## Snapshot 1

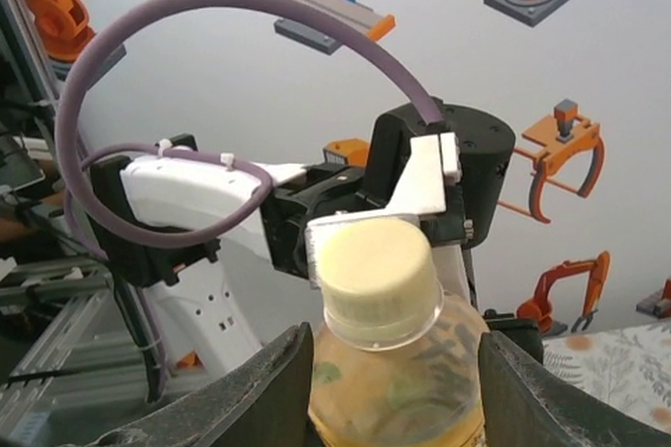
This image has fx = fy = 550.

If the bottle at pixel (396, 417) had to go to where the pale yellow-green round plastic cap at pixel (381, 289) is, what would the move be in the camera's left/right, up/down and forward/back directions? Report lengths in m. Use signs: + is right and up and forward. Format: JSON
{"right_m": -0.003, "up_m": 0.035, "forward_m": -0.021}
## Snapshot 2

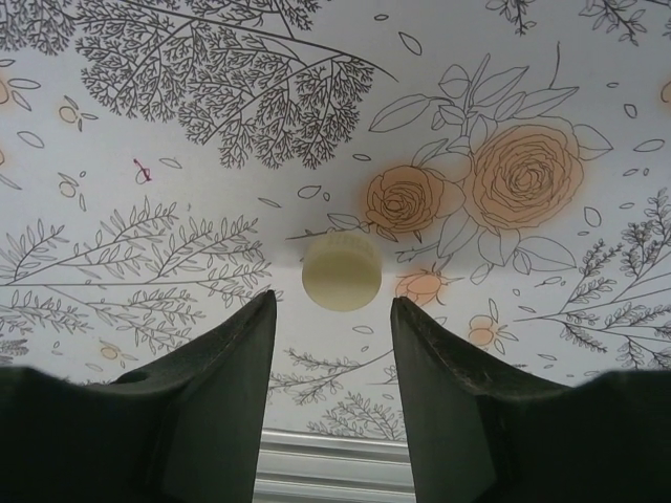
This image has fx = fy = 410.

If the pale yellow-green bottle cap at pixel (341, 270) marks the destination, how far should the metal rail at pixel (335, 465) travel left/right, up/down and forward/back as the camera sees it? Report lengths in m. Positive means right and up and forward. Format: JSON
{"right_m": 0.002, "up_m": 0.115, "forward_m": -0.083}
